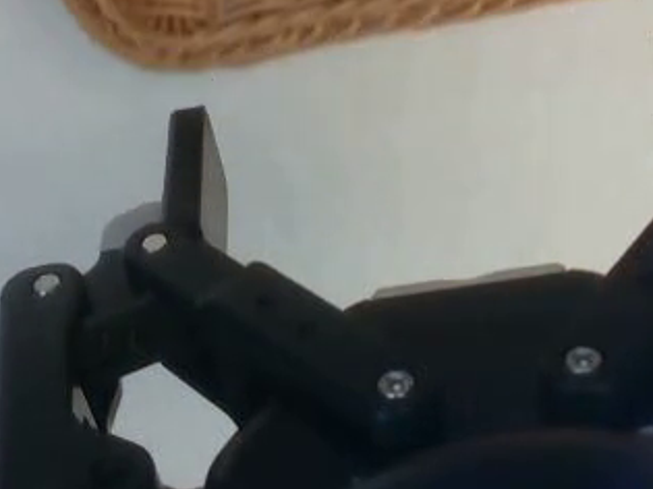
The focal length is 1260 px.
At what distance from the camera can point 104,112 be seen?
471 millimetres

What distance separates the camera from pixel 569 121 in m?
0.481

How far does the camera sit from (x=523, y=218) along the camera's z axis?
20.01 inches

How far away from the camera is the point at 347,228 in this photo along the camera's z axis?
0.508 m

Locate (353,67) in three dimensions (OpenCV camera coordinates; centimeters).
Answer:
(1.0, -6.5, 46.3)

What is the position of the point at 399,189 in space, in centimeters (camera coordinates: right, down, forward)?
(2.9, -2.2, 49.8)

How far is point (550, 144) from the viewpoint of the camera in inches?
19.15

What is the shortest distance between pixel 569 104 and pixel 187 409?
0.220 m

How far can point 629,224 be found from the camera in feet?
1.681

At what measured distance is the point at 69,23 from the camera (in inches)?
17.66

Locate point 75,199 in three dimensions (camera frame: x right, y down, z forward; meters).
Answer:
(-0.099, -0.018, 0.496)

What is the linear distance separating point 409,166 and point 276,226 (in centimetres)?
5.9

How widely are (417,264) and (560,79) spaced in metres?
0.099

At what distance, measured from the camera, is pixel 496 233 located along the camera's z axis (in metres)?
0.512

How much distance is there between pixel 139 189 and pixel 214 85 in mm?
56

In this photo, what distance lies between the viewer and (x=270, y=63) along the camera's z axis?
0.460 m

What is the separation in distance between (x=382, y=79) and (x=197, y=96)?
0.069 meters
